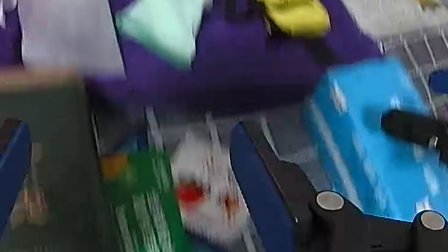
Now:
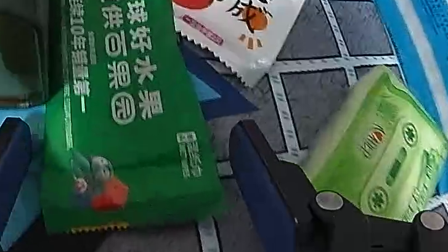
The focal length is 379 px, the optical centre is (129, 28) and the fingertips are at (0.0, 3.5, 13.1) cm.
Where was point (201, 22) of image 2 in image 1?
[197, 216]
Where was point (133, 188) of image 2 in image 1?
out of view
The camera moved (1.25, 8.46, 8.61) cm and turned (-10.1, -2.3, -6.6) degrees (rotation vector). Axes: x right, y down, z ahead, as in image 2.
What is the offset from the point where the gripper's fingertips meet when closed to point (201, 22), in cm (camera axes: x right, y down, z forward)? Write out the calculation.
Same point in image 1: (197, 216)
Lens distortion: too large to triangulate
Depth: about 14.7 cm
Right of the camera = (x - centre x) * depth / focal length = (201 - 129) * 14.7 / 379 = 2.8 cm
Down from the camera = (y - centre y) * depth / focal length = (22 - 28) * 14.7 / 379 = -0.2 cm
Offset = (right, down, depth) - fingertips = (2.8, -0.2, 14.7) - (0.0, 3.5, 13.1) = (2.8, -3.7, 1.6) cm
If I closed now, would that point be between the fingertips? no
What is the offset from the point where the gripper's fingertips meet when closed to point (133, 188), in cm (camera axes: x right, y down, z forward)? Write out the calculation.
Same point in image 1: out of view, so can't triangulate
Depth: about 10.5 cm
Right of the camera: about 0.1 cm
Down from the camera: about 4.7 cm
Offset = (right, down, depth) - fingertips = (0.1, 4.7, 10.5) - (0.0, 3.5, 13.1) = (0.1, 1.2, -2.6) cm
If I closed now, would that point be between the fingertips? maybe
